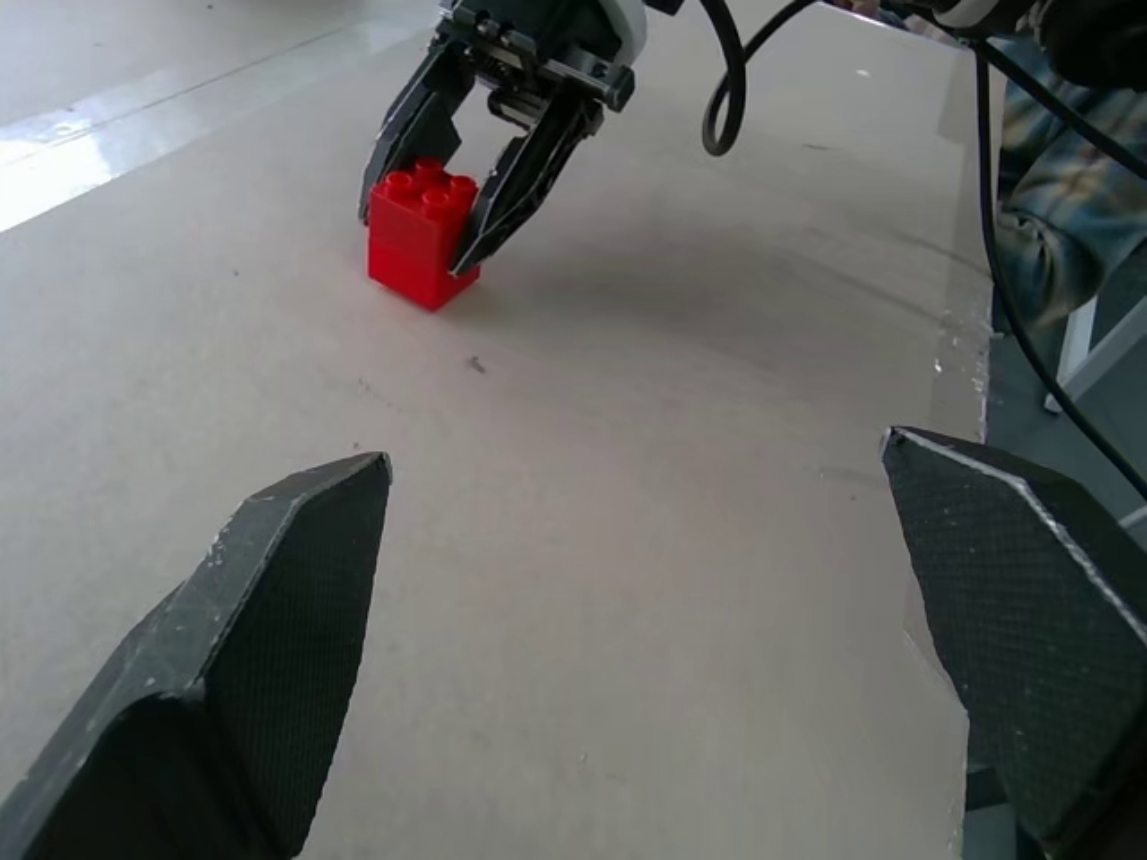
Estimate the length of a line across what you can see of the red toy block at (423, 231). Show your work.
Real size ≈ 5.0 cm
Endpoints: (423, 160), (423, 307)
Size in pixels = 307 - 160 = 147 px
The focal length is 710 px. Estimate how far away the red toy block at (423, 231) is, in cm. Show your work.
Distance from the camera = focal length · real size / size in pixels = 710 · 5.0 / 147 = 24.1 cm
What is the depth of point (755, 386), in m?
0.247
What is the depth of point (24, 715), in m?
0.135
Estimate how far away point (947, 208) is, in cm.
37.7
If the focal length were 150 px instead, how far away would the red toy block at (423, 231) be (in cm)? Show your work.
Distance from the camera = focal length · real size / size in pixels = 150 · 5.0 / 147 = 5.1 cm
